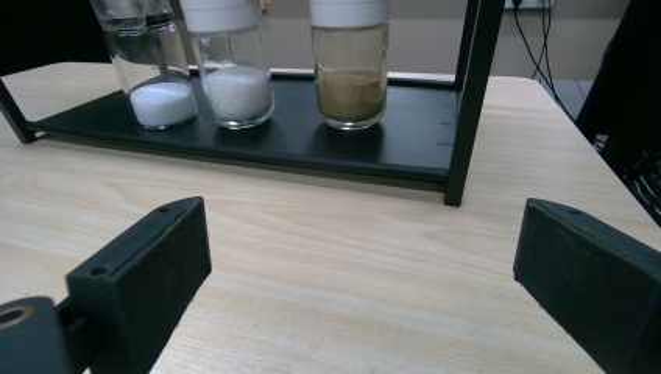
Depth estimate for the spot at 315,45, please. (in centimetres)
25.8 cm
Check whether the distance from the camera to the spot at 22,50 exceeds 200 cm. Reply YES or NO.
NO
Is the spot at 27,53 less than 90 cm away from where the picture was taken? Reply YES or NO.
NO
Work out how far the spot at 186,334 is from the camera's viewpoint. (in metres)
0.146 m
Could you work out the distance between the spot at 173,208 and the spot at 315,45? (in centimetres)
21.5 cm
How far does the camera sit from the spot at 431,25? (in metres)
1.465 m
